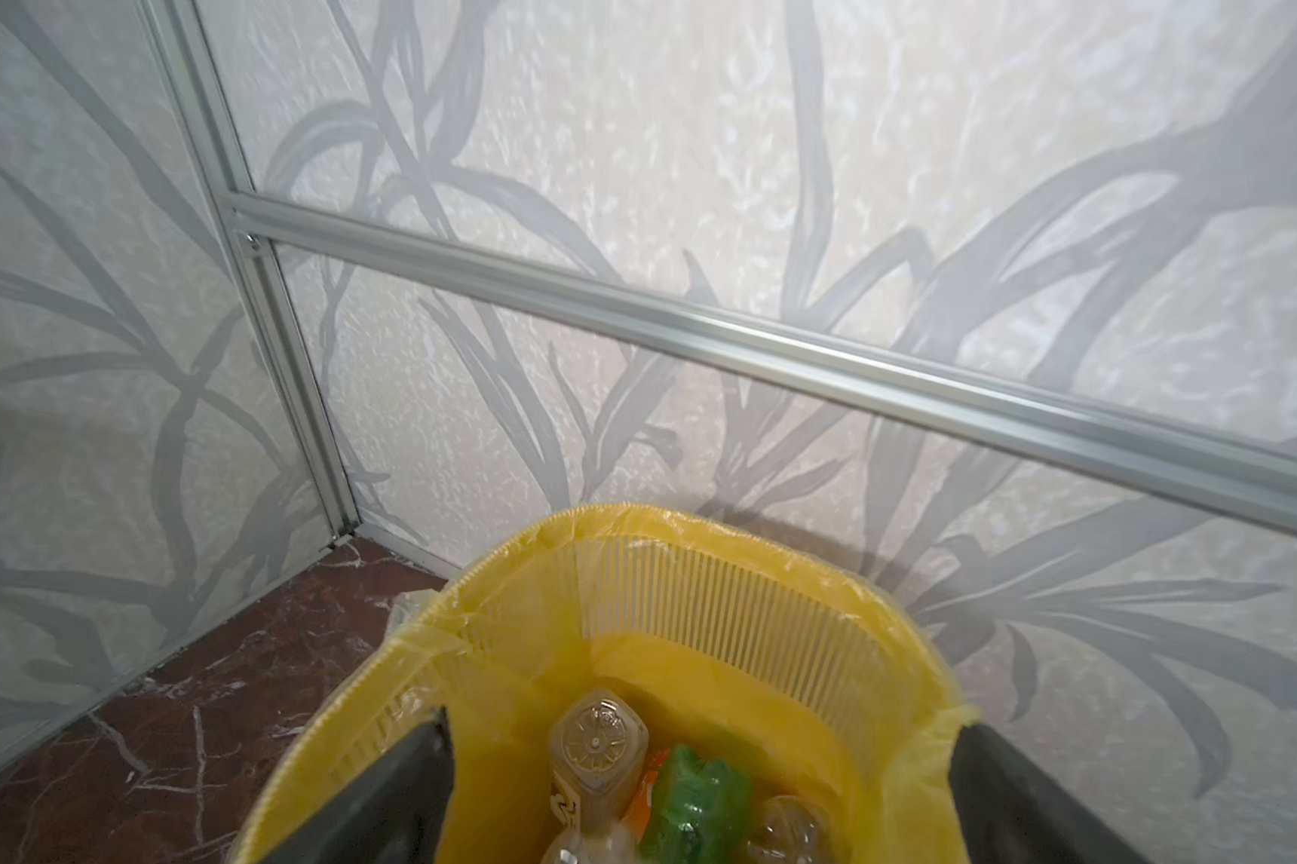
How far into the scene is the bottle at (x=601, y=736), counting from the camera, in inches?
13.4 in from the camera.

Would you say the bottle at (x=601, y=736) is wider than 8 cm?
no

